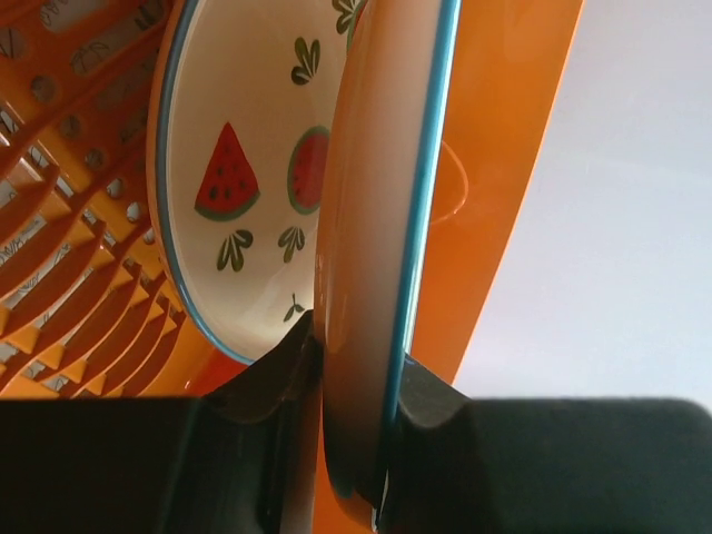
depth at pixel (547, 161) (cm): 38
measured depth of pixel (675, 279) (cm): 41
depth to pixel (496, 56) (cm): 26
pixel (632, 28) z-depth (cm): 28
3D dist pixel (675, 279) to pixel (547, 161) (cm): 18
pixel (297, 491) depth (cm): 7
